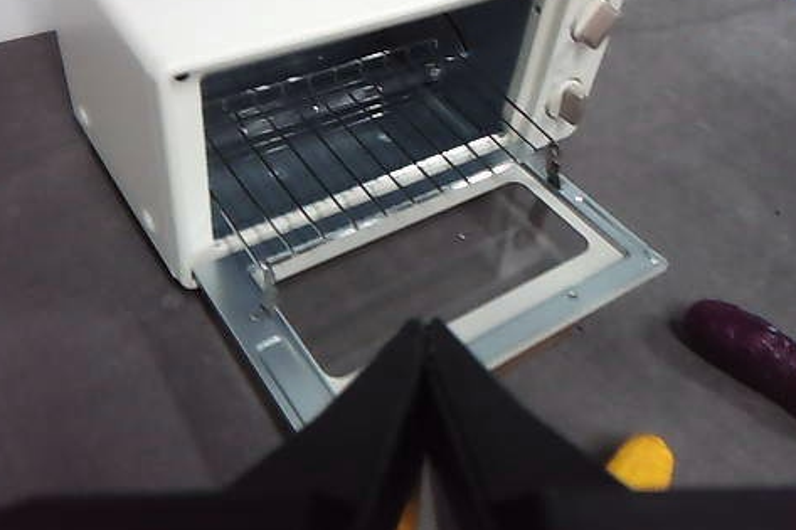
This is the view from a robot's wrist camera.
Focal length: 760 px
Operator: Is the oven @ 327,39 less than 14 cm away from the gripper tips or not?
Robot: No
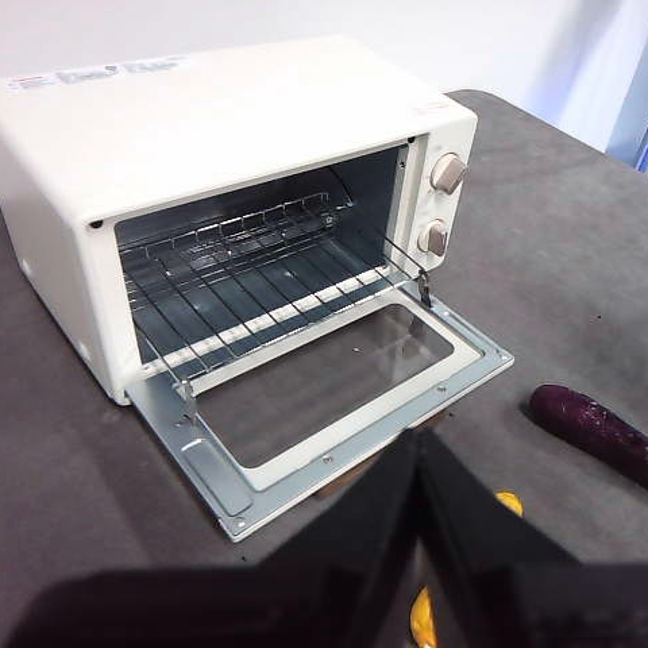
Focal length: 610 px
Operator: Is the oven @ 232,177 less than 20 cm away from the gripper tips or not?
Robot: No
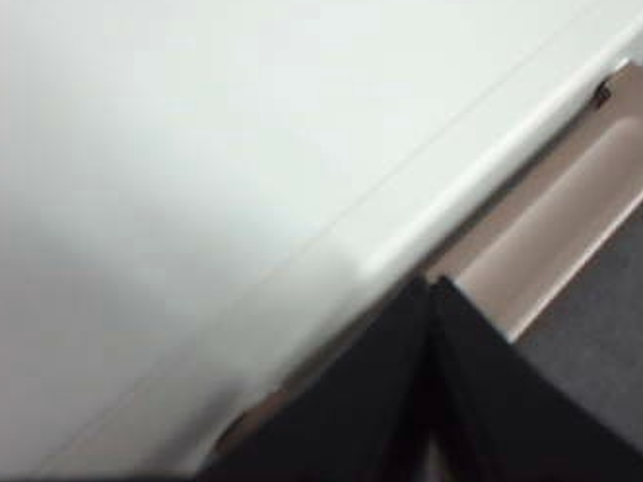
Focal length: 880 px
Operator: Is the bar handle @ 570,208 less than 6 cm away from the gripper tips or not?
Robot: No
